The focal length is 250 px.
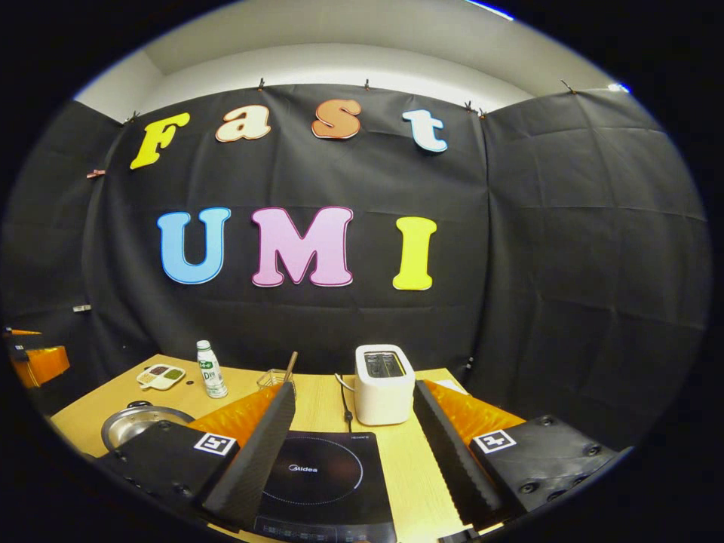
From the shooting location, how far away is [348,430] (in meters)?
0.438

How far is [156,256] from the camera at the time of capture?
0.714m

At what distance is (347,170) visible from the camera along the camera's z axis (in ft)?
2.912

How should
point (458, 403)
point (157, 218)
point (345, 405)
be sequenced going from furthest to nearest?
point (157, 218) → point (345, 405) → point (458, 403)

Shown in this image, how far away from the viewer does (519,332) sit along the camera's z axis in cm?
80.8

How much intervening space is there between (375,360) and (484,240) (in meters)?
0.794

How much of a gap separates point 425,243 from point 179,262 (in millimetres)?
1004

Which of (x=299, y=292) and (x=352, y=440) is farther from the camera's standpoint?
(x=299, y=292)

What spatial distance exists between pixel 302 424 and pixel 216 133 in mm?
1248

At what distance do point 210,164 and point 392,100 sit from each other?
91.7 cm

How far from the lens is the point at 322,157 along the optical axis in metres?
0.864

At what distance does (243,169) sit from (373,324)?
34.84 inches

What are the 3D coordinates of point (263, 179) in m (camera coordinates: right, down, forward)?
(-0.378, -0.408, 0.823)

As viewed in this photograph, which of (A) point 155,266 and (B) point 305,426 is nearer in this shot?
(B) point 305,426

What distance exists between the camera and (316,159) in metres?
0.860

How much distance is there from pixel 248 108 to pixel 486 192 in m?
1.208

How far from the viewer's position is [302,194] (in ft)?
2.826

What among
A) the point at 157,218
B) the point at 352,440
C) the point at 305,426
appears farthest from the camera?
the point at 157,218

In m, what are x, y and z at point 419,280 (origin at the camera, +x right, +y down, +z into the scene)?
(0.235, 0.043, 0.961)

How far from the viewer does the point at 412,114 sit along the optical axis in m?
0.924

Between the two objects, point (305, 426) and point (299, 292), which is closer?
point (305, 426)

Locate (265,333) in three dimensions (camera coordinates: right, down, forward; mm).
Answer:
(-384, 279, 876)

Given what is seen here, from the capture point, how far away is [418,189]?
37.10 inches
